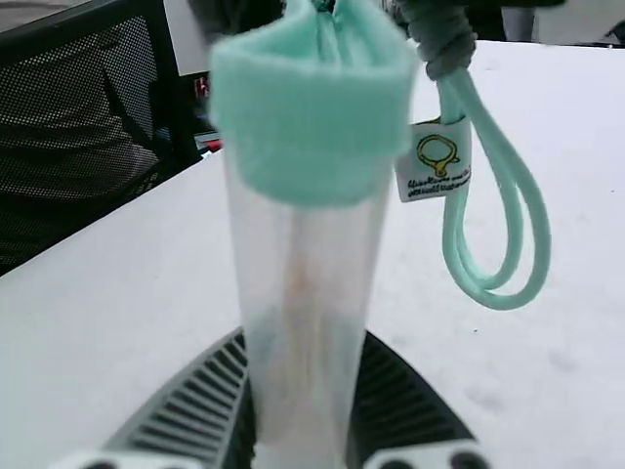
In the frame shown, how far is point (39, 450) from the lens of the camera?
244 millimetres

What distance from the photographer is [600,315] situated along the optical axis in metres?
0.260

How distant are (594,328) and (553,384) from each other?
0.156ft

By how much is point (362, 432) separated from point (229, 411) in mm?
36

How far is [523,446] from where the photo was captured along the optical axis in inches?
8.30

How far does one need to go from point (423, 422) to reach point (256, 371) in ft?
0.165

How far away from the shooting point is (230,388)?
0.415 ft

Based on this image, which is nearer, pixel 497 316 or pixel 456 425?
pixel 456 425

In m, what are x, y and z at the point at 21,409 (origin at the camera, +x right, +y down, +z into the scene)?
(-0.168, 0.107, 0.265)

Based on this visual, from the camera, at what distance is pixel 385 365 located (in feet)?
0.443

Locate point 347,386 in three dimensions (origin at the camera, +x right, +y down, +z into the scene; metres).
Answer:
(0.013, 0.046, 0.131)

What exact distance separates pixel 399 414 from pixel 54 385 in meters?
0.240

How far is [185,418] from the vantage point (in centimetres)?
11.3

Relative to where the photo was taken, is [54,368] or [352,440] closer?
[352,440]

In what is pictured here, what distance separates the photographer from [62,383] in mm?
273

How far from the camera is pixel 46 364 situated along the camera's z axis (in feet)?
0.937
